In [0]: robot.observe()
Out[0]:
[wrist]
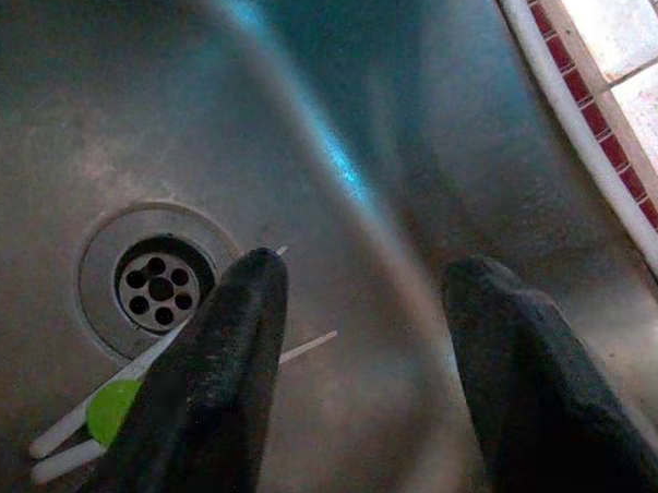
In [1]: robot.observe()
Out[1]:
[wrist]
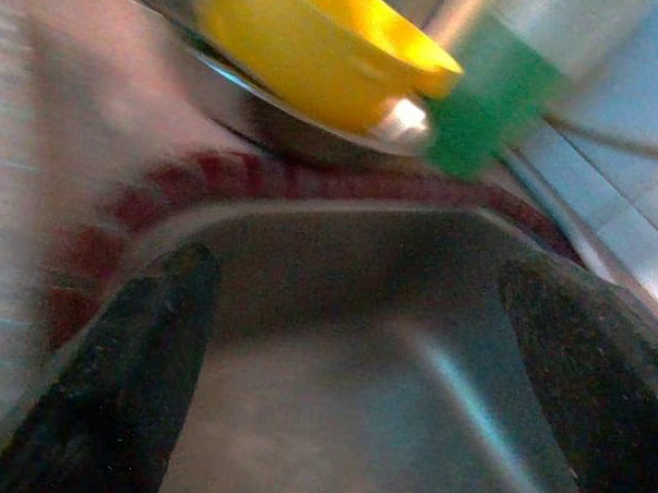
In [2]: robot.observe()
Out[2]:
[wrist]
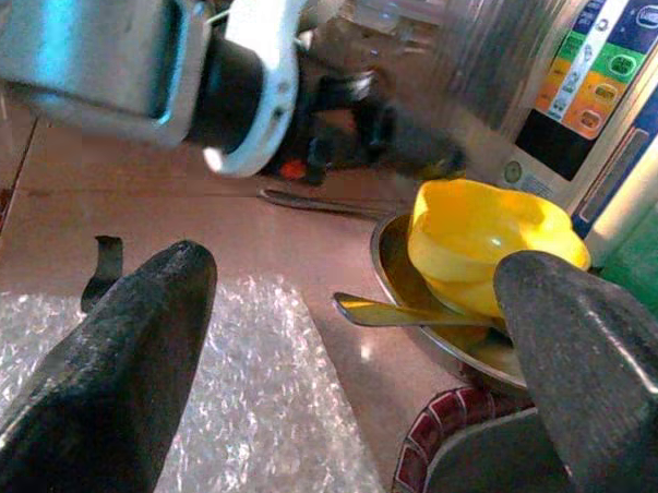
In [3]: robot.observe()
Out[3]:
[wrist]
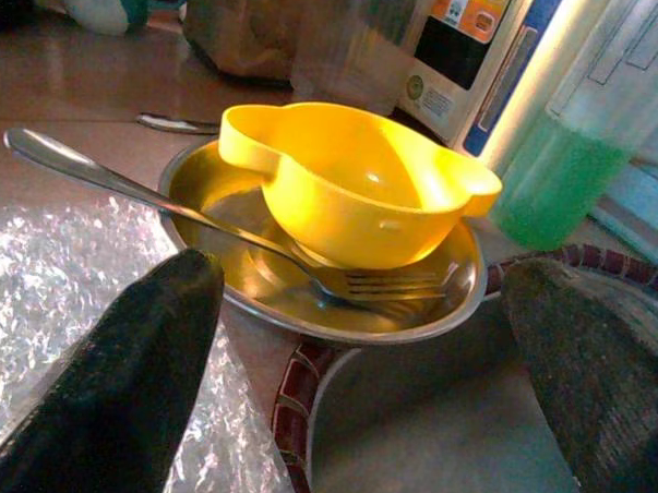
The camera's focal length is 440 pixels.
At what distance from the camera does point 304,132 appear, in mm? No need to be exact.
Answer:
243 millimeters
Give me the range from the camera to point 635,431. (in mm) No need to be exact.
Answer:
63 millimeters
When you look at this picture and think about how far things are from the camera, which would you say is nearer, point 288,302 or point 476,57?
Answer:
Point 288,302
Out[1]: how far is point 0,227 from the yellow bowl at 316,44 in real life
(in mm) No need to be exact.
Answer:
123 millimeters
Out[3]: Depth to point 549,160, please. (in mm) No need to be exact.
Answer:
278 millimeters
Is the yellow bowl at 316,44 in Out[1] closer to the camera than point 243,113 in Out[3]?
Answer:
Yes
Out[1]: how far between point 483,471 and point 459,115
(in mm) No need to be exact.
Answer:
264 millimeters
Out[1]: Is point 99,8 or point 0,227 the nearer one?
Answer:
Point 0,227
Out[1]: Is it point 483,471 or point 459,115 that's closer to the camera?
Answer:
Point 459,115
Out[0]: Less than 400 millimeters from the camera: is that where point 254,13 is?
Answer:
Yes
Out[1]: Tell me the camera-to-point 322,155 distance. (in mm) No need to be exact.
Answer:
187 millimeters
